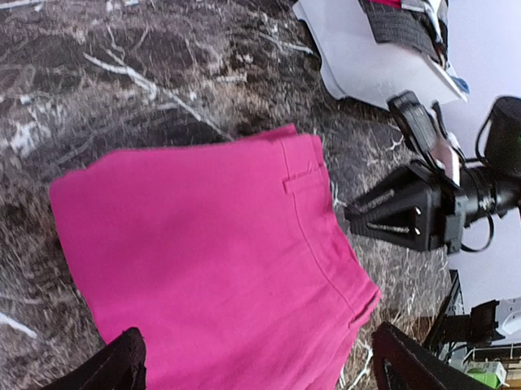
### Under 6 centimeters from my fingertips to the magenta-pink cloth at pixel (x=212, y=248)? Format: JSON
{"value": false}

